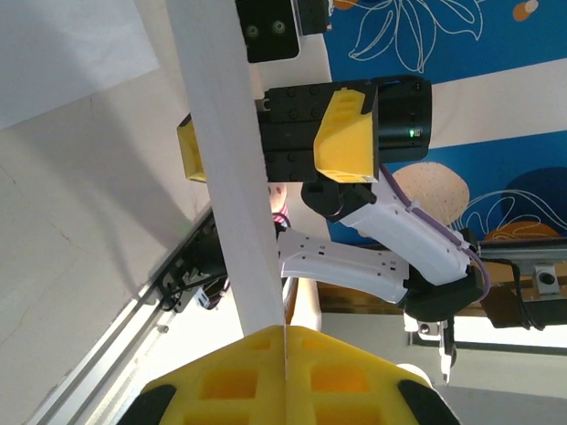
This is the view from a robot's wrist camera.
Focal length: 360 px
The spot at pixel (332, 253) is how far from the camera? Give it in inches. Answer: 20.4 inches
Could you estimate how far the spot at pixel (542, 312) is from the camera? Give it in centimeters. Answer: 71.8 centimeters
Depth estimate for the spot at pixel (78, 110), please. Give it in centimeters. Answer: 40.9 centimeters
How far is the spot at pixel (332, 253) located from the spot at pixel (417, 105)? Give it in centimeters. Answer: 27.0 centimeters
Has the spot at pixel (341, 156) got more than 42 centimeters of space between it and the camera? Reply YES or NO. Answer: NO
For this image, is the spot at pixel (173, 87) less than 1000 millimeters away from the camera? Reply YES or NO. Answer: YES
